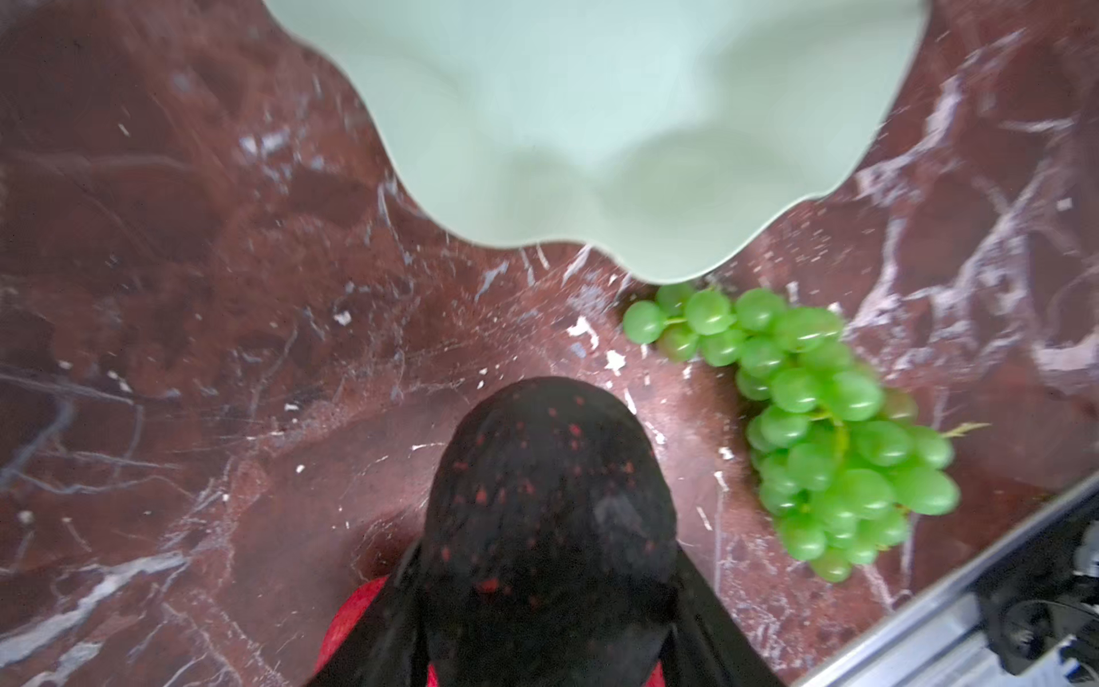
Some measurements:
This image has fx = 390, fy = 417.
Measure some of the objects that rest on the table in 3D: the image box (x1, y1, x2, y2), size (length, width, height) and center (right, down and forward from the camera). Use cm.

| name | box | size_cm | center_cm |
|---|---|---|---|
| green grape bunch | [623, 283, 978, 583] | [16.4, 8.0, 6.8] | [11.8, 3.1, 18.0] |

